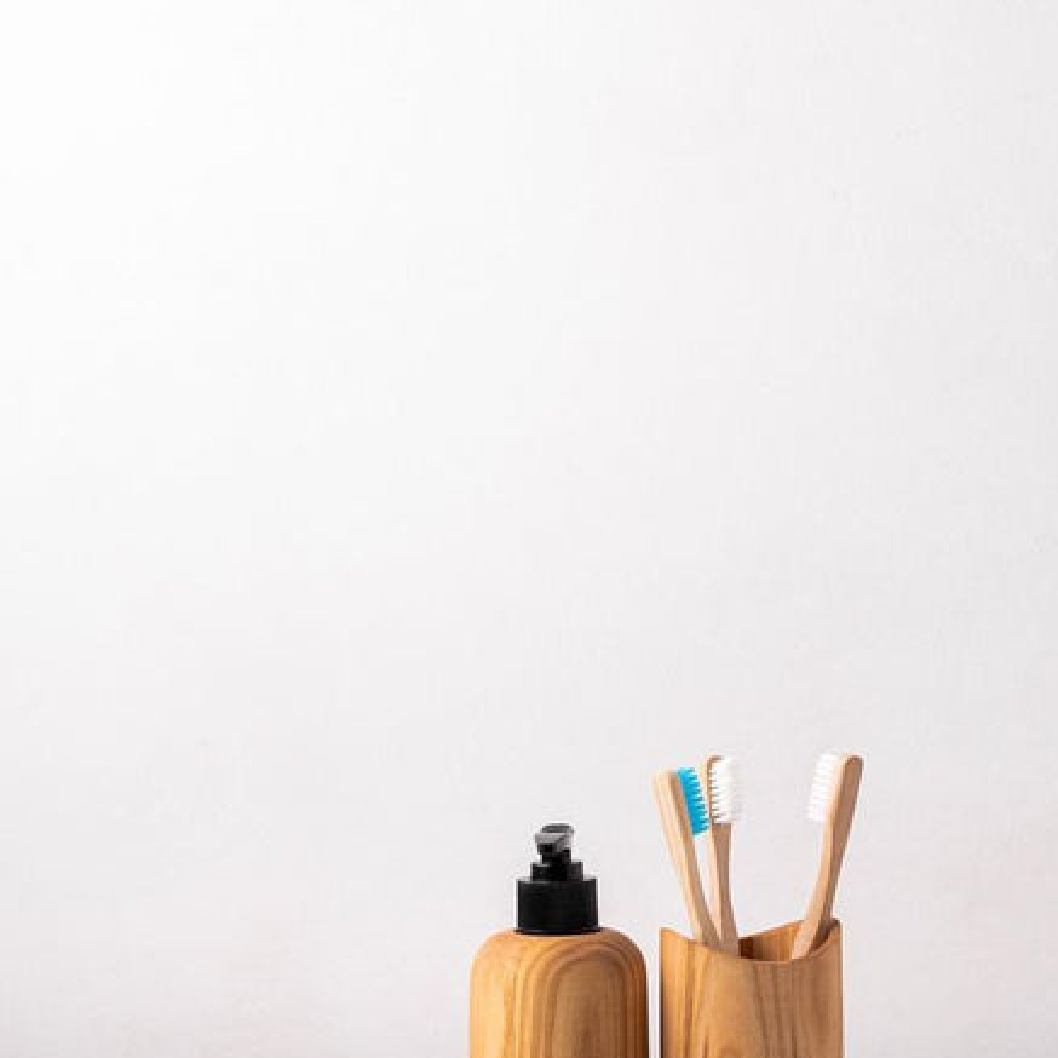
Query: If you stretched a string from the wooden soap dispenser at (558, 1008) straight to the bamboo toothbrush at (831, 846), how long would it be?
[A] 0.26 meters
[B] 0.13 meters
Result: [B] 0.13 meters
